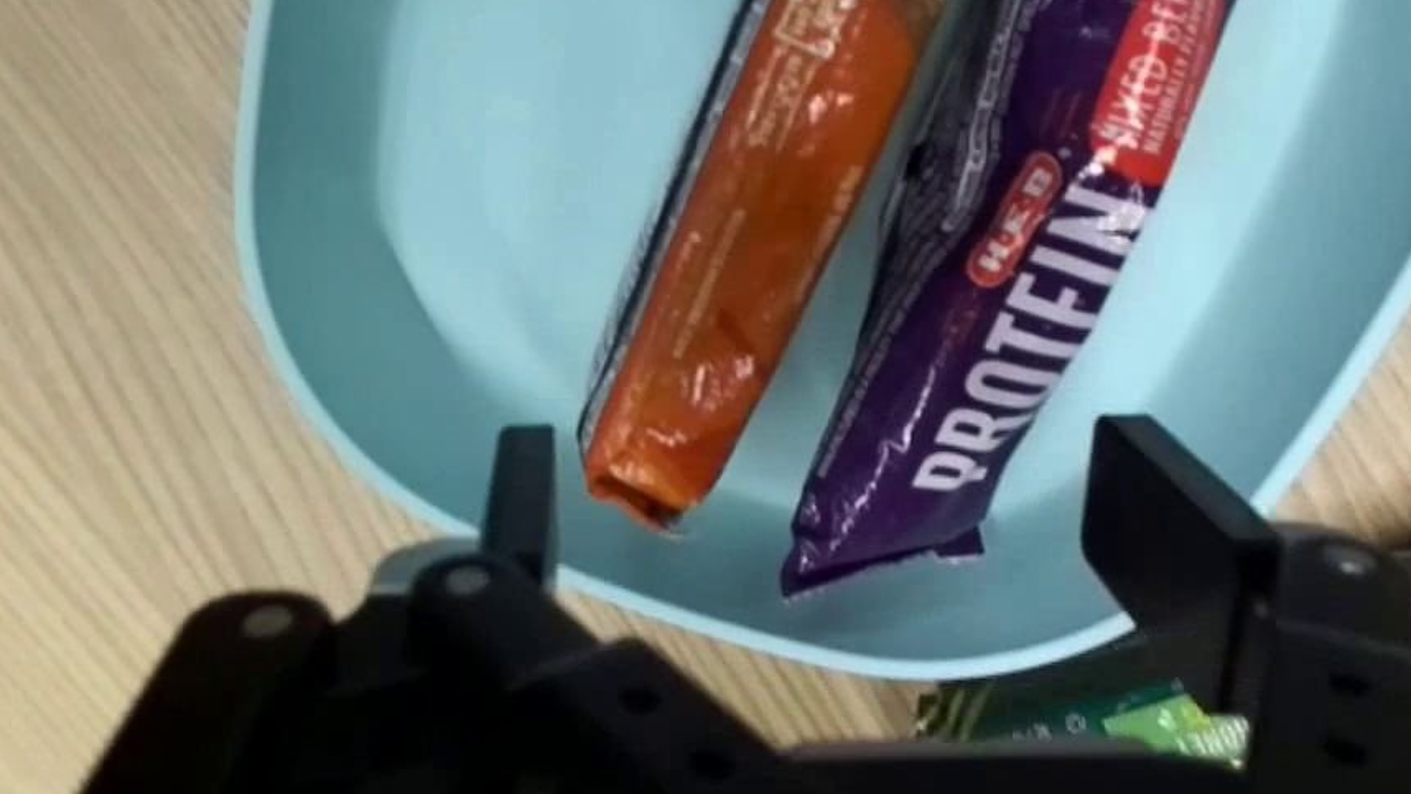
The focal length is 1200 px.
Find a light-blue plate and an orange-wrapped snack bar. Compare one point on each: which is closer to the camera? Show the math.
Light-blue plate: pixel (509, 48), depth ≈ 22.1 cm
Orange-wrapped snack bar: pixel (764, 211), depth ≈ 17.9 cm
Compare the depths: 17.9 < 22.1
Closer: orange-wrapped snack bar
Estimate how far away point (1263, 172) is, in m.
0.208
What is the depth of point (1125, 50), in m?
0.170
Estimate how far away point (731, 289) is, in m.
0.184
